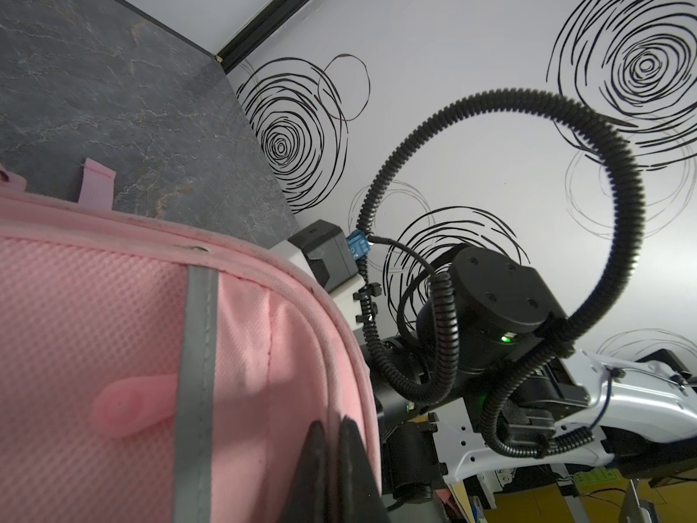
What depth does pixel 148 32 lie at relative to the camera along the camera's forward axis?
44.3 centimetres

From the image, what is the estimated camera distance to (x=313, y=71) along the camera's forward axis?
65.0cm

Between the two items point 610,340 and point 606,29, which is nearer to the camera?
point 606,29

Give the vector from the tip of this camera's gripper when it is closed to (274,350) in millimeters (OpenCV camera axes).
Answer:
(-20, -23, 7)

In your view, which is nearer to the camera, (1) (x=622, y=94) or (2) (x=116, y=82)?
(2) (x=116, y=82)

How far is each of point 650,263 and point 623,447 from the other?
0.440 m

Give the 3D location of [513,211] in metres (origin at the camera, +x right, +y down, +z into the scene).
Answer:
(0.338, -0.096, 0.620)

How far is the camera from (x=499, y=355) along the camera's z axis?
0.609ft

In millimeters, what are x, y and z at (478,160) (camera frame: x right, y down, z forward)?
(265, -192, 615)

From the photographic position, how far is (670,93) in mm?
532

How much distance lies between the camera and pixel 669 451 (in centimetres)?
28.5

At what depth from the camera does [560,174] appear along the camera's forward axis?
1.934 ft

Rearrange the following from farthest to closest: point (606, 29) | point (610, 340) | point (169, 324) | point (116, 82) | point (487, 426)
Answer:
1. point (610, 340)
2. point (606, 29)
3. point (116, 82)
4. point (487, 426)
5. point (169, 324)

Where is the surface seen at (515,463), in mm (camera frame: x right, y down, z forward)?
(211, 239, 376)

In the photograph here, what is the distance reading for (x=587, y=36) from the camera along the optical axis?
54.1 cm

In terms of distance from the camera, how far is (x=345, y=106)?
2.133 feet

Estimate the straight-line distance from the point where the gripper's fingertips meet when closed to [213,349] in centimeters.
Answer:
4.6

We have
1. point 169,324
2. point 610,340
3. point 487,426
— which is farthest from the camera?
point 610,340

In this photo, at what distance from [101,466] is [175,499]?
0.076ft

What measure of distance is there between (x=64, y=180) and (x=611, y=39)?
0.818m

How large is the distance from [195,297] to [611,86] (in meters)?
0.749

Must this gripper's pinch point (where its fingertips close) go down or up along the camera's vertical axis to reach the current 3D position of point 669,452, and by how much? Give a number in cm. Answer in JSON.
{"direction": "down", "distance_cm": 11.4}

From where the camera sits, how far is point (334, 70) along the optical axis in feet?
2.099

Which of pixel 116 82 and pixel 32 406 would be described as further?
pixel 116 82

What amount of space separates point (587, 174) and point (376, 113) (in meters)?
0.422

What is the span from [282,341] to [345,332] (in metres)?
0.022

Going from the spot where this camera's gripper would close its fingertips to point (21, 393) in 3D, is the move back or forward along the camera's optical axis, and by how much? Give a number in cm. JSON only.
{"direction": "back", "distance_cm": 1.8}
